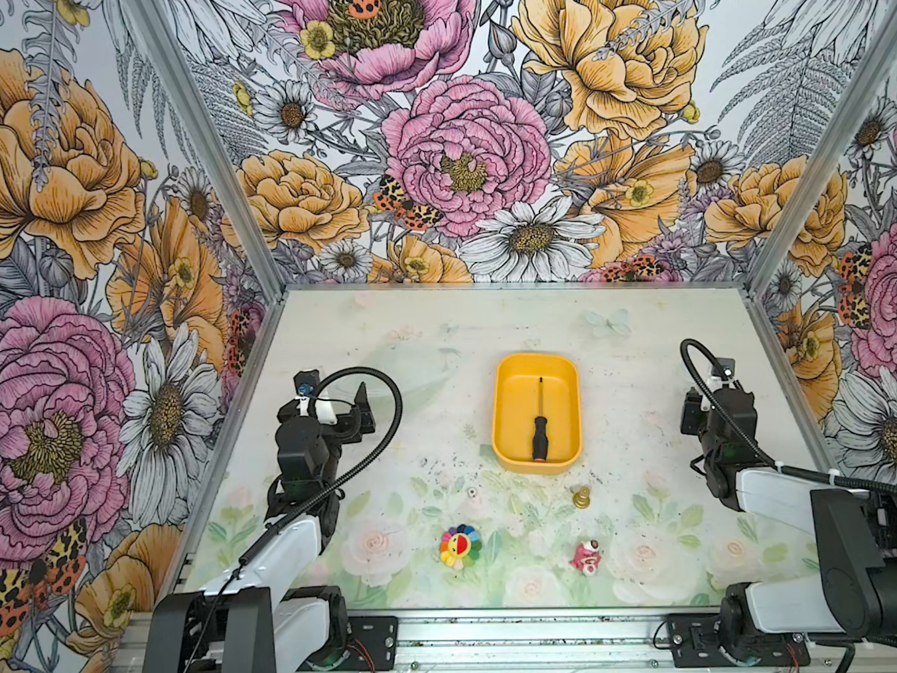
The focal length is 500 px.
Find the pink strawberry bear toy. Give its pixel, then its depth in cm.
(587, 557), 79.4 cm
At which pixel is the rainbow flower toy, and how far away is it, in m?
(460, 545), 0.829 m
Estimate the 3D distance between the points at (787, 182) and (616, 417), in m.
0.62
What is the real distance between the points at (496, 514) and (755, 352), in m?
0.69
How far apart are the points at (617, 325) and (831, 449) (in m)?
0.49
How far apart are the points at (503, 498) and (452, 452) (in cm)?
13.1
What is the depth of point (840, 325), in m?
0.98
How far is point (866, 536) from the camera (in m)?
0.46
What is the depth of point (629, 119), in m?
0.96
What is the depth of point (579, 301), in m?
1.22
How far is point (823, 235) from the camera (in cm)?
103.3
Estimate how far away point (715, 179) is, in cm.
105.6
